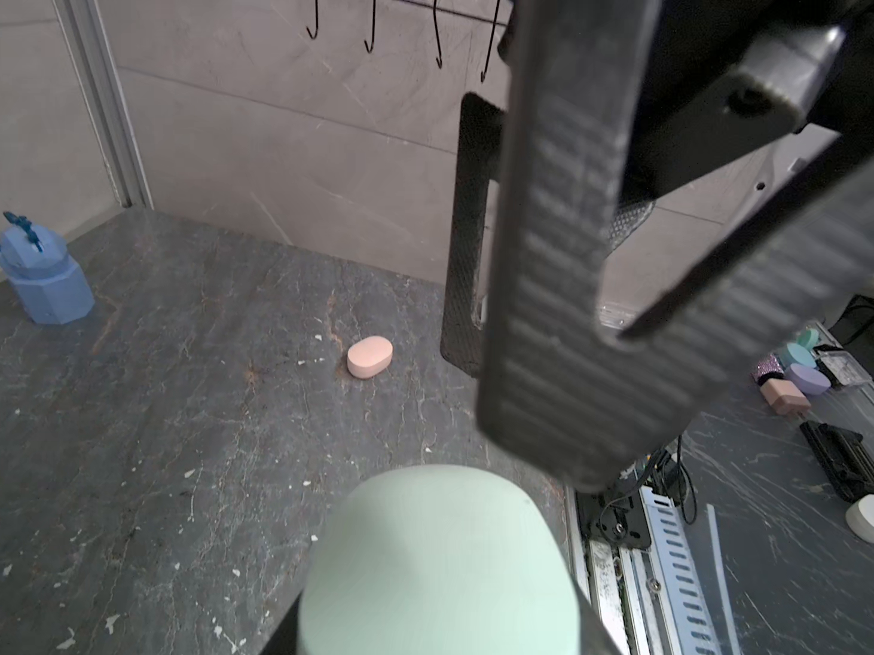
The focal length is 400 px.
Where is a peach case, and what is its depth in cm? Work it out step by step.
Location: (369, 357)
Opposite edges: (347, 368), (392, 346)
Size in the image = √((392 - 347)² + (368 - 346)²) = 50 px
True size ≈ 6.1 cm
Distance from the camera = focal length × true size / size in the image = 400 × 6.1 / 50 = 48.8 cm
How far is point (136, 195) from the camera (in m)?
0.691
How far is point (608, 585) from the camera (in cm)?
37.3
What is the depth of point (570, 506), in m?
0.424
